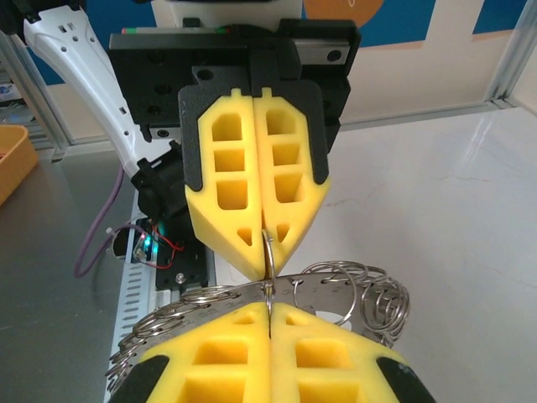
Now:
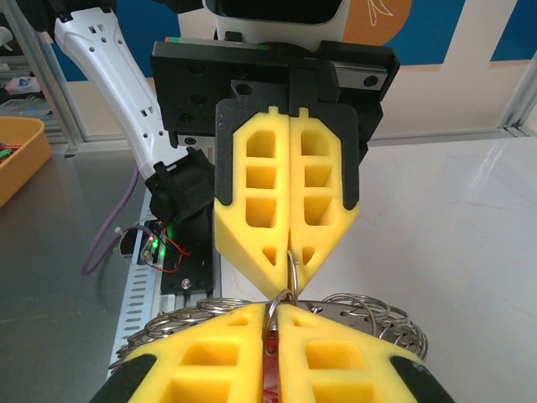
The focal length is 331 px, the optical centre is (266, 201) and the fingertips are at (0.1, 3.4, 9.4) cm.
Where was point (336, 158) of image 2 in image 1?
[303, 134]
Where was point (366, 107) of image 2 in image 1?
[333, 83]
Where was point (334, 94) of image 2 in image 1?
[296, 71]
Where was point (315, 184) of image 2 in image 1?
[285, 162]
